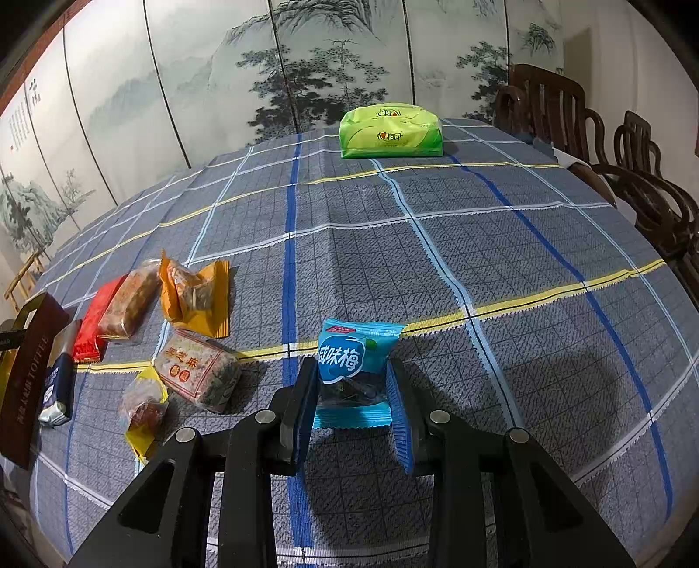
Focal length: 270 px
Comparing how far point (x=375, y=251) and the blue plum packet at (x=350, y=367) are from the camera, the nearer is the blue plum packet at (x=350, y=367).
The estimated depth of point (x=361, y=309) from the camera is 6 in.
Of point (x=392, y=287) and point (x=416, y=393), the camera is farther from point (x=392, y=287).
